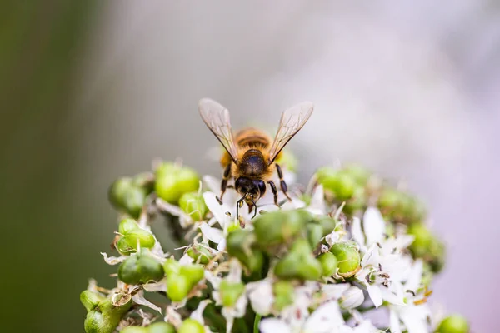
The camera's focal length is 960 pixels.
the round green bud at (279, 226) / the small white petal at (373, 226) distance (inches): 1.2
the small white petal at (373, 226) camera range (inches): 5.3
